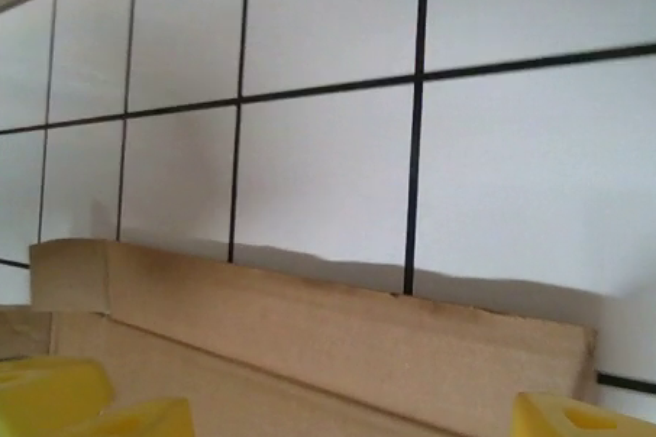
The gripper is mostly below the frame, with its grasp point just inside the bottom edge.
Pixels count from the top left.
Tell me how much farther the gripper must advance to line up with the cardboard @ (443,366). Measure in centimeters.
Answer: about 9.2 centimeters
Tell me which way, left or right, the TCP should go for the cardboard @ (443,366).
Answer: right
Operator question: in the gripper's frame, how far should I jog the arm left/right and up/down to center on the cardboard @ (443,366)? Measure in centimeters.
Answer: 3.5 centimeters to the right / 6.8 centimeters down
